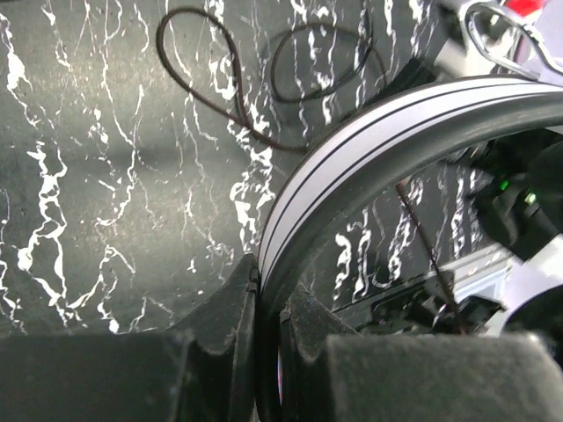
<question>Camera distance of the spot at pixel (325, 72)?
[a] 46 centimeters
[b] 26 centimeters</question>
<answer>a</answer>
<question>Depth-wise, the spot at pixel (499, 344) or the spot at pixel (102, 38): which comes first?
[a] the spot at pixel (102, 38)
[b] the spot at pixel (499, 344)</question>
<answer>b</answer>
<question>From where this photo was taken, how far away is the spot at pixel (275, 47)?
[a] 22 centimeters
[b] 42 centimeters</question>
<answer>b</answer>
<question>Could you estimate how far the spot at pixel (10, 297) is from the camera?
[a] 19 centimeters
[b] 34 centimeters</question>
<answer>b</answer>
